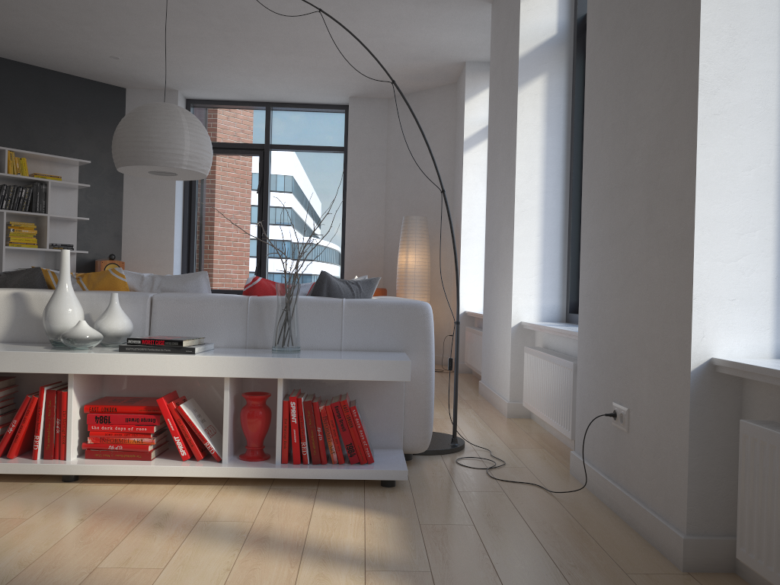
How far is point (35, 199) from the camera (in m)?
6.797
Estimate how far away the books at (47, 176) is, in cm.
690.5
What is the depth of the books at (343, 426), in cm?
273.8
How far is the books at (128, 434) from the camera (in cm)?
271.3
